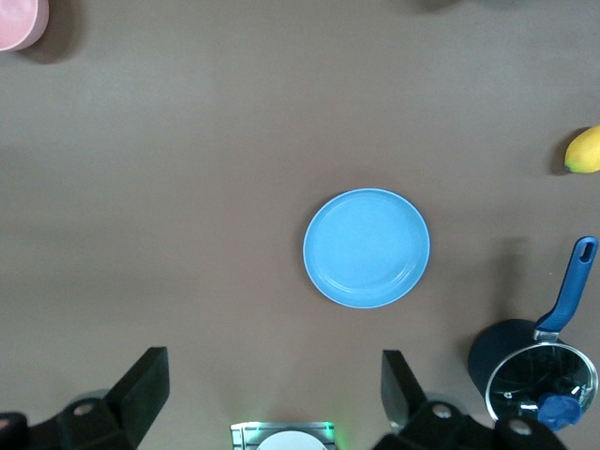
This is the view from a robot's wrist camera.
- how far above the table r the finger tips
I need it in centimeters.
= 42.3
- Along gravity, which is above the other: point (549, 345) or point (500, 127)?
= point (549, 345)
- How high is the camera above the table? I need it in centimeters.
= 56.6
